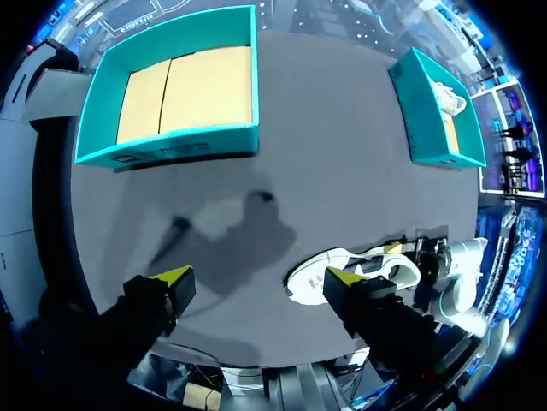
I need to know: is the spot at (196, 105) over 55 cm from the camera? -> No
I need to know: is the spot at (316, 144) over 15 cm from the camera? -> Yes
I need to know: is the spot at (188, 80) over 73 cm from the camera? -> No
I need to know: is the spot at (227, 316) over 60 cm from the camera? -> No
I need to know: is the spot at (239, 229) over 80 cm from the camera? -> No
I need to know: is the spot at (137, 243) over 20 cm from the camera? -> Yes
